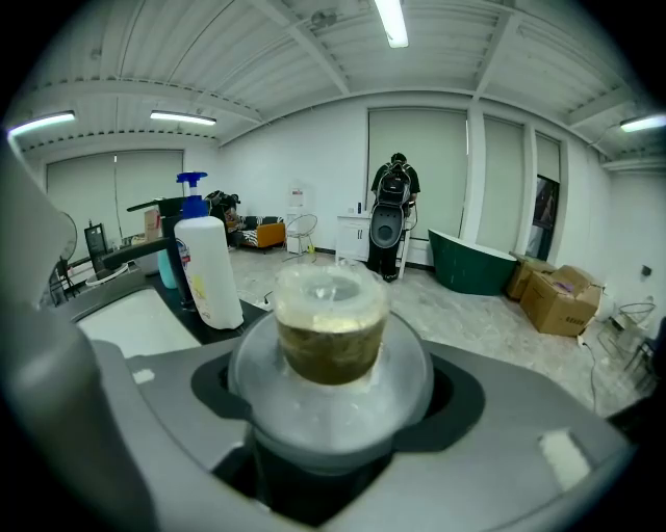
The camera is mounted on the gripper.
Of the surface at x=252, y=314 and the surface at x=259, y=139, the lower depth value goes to the surface at x=252, y=314.
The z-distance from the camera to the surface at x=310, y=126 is 238 cm.
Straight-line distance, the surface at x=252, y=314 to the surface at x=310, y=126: 339 cm.
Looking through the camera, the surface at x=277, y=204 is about 316 cm away.
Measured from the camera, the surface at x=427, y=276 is 210 cm away.
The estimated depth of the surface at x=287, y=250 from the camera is 301 cm.
